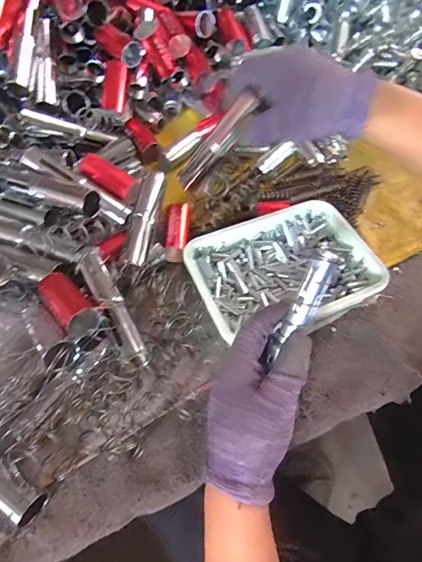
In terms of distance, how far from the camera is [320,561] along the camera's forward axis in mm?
407

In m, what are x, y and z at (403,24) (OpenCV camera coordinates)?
(0.275, -0.368, 0.544)

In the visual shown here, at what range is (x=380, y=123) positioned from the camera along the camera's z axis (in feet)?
1.013

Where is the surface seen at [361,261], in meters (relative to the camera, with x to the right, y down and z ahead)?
(0.152, -0.019, 0.383)

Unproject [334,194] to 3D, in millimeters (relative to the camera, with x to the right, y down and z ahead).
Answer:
(145, -103, 449)

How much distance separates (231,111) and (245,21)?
0.315 m

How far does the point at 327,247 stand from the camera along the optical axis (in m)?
0.402

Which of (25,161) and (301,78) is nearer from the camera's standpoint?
(301,78)

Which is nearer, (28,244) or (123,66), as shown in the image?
(28,244)

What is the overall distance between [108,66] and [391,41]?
0.392m

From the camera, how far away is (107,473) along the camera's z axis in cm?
30.7

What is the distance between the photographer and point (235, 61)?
21.03 inches

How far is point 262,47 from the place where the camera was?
0.546 m

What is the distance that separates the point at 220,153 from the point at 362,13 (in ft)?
1.392

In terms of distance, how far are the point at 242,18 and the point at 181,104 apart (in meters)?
0.163

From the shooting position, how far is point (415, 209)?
0.470 m

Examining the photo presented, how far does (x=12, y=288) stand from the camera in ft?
1.119

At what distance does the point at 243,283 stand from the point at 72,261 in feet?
0.551

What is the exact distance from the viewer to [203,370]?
348 mm

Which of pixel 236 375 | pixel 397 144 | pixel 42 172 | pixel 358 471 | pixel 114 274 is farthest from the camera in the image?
pixel 358 471

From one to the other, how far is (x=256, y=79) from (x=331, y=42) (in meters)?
0.324

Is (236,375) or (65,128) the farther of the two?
(65,128)

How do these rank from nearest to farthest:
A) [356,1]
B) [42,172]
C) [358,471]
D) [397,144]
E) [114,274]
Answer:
[397,144]
[114,274]
[42,172]
[356,1]
[358,471]
